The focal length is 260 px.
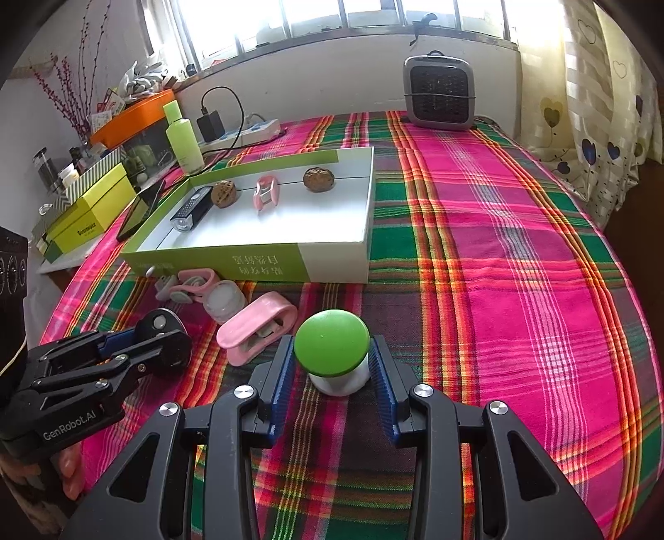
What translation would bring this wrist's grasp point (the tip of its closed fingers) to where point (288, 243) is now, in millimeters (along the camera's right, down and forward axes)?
(-25, -57, 16)

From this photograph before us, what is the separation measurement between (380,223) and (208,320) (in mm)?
151

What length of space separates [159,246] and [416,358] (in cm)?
28.4

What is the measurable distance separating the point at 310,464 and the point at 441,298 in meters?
0.117

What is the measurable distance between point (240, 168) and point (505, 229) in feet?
0.917

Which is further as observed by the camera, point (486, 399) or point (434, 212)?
point (434, 212)

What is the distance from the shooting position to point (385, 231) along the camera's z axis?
19.2 centimetres

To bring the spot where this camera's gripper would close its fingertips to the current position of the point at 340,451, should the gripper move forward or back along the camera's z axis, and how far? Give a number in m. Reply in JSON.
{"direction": "back", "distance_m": 0.029}

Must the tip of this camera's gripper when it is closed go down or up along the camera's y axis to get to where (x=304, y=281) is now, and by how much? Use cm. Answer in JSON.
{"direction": "up", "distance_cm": 3.5}

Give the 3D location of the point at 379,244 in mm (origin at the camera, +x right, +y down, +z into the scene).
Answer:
(36, -25, 183)

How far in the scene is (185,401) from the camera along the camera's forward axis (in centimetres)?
12.6

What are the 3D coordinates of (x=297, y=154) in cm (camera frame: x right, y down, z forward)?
(-3.4, -13.0, 24.4)

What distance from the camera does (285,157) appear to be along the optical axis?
0.248 m

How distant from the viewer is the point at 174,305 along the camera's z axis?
182 mm

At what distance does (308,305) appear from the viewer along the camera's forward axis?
0.160 meters

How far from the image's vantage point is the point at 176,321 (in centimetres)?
14.3

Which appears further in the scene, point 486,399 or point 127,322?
point 127,322

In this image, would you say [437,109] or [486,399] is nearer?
[486,399]

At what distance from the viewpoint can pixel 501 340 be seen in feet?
0.382

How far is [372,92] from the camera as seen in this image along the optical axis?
0.496 m

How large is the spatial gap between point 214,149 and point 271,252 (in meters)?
0.429

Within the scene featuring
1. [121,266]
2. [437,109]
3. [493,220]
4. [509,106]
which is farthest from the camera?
[509,106]

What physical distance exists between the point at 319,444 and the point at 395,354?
6.1 cm

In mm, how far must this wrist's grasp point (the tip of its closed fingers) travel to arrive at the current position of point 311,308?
36

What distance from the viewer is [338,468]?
94 millimetres

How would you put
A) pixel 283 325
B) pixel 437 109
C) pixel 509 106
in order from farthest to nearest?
pixel 509 106, pixel 437 109, pixel 283 325

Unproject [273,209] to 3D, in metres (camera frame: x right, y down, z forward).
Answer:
(-0.055, -0.068, 0.241)
